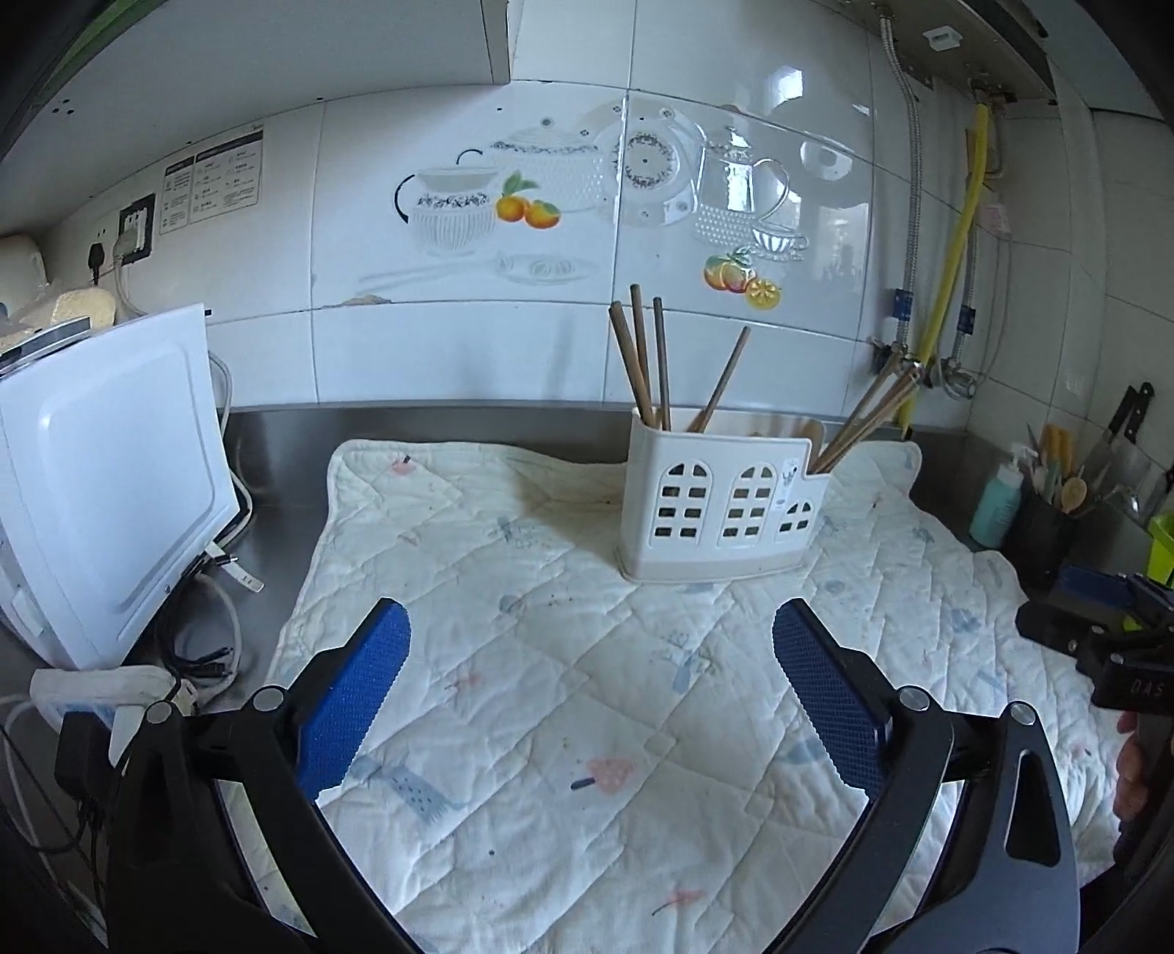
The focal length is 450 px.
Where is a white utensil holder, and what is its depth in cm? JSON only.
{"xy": [727, 501], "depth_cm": 36.7}
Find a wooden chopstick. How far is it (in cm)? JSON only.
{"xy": [617, 310], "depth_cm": 29.8}
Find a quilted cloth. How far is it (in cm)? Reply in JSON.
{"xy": [593, 759], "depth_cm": 23.0}
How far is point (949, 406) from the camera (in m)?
0.570
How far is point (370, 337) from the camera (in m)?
0.429
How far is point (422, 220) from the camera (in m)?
0.384
